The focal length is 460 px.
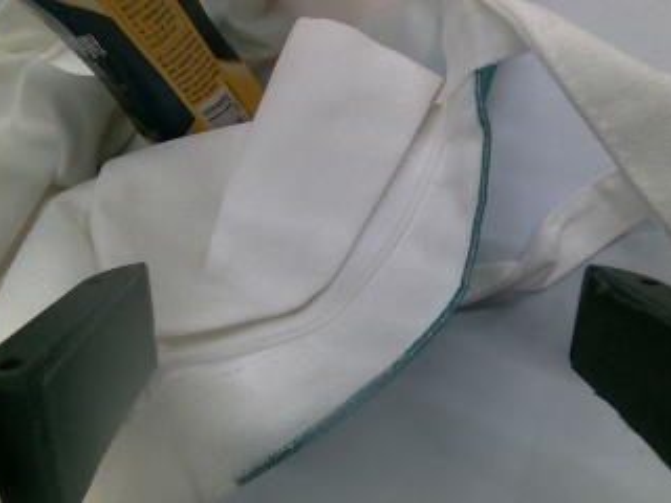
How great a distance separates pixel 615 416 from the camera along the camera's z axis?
160 millimetres

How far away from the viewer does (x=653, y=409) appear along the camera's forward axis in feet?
0.255

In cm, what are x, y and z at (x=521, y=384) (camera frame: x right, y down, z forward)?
(6.8, 4.9, 17.0)

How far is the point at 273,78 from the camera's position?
0.177 m

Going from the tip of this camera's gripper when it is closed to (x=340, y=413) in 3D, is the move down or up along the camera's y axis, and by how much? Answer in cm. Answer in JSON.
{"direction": "down", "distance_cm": 3.2}

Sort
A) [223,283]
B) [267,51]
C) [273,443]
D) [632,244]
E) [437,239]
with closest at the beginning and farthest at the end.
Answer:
[273,443], [437,239], [223,283], [632,244], [267,51]

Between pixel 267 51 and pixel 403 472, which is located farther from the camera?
pixel 267 51

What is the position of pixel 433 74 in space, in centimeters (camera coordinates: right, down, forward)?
(3.4, -6.3, 16.2)

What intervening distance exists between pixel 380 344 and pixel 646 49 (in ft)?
0.743

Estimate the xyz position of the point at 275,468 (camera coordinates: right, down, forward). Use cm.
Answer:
(-2.3, 8.2, 17.1)

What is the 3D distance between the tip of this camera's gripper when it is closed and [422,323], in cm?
2.6

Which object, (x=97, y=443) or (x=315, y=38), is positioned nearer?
(x=97, y=443)

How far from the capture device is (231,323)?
5.38 inches

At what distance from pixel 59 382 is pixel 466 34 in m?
0.136

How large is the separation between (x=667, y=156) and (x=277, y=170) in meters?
0.114

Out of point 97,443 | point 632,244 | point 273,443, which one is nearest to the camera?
point 97,443

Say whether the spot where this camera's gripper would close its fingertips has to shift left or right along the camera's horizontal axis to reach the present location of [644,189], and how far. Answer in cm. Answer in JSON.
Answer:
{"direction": "right", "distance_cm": 7.1}

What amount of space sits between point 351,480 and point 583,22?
263 millimetres

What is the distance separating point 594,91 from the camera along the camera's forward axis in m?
0.113

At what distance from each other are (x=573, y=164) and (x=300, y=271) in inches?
5.54

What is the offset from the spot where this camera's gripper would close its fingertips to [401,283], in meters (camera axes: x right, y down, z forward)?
(0.015, 0.003, 0.025)

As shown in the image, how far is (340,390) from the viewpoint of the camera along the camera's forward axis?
11.1 cm

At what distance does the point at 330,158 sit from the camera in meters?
0.161

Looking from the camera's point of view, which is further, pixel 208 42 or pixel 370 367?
pixel 208 42

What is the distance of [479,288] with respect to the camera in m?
0.185

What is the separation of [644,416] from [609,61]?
0.268 feet

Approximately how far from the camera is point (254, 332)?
13.5 centimetres
